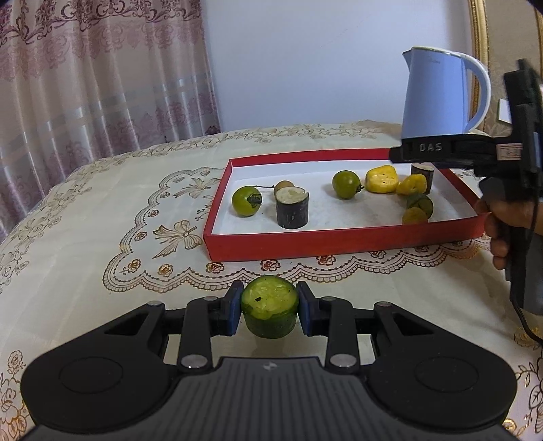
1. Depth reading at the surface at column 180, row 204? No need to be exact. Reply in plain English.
Depth: 34 cm.
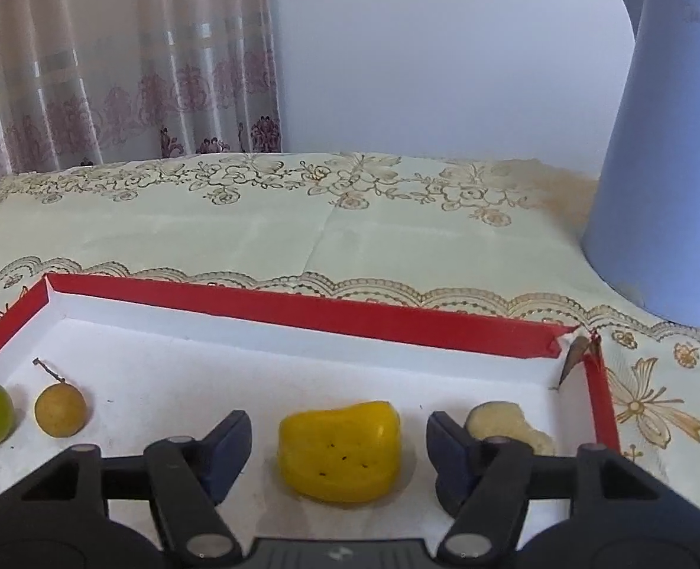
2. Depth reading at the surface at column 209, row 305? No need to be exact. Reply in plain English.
Depth: 22 cm.
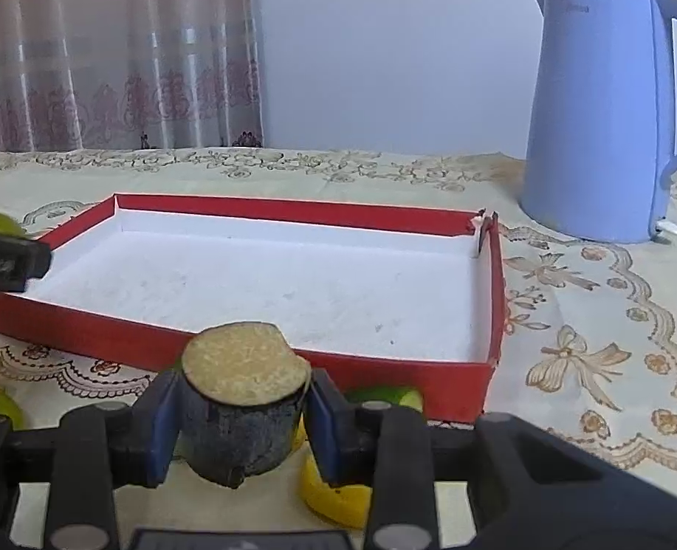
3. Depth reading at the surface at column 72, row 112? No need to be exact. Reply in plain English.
Depth: 103 cm.
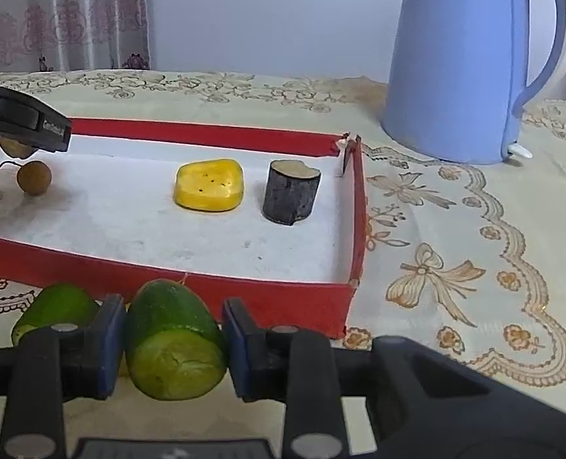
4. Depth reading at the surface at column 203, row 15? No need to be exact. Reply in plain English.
Depth: 124 cm.
